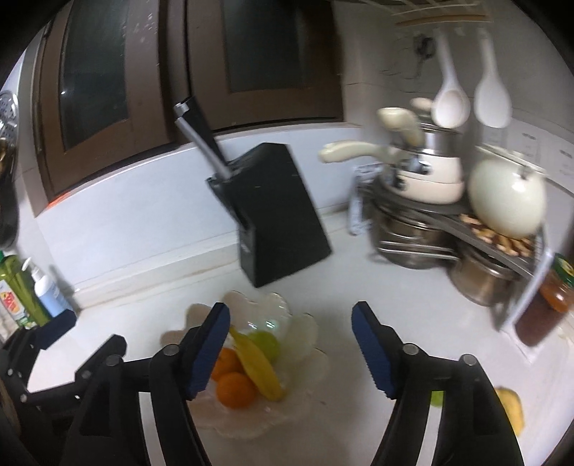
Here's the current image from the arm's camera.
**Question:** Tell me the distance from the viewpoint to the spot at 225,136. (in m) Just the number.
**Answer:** 0.366

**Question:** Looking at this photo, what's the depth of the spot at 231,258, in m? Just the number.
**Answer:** 0.447

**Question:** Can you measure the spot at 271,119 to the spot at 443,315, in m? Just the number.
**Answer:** 0.497

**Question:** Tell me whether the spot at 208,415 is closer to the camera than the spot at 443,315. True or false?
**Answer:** True.

